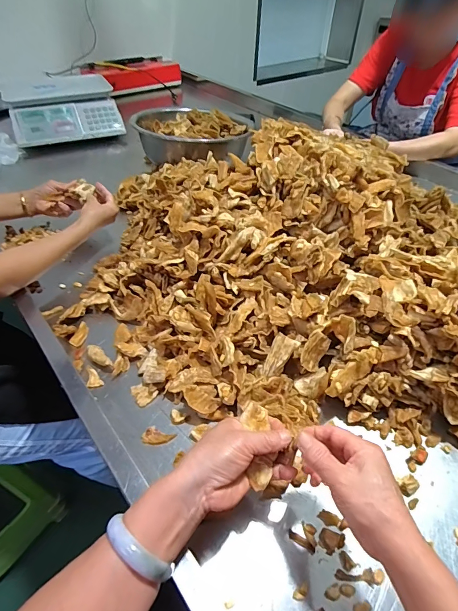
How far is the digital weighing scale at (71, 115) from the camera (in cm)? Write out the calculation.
Edge pixels: (9, 116), (115, 102)
Physical size ≈ 35.5 cm
Size in the image = √((115 − 9)² + (116 − 102)²) = 107 px
Focal length ≈ 360 px
Depth = focal length × physical size / size in the image = 360 × 35.5 / 107 = 119.4 cm
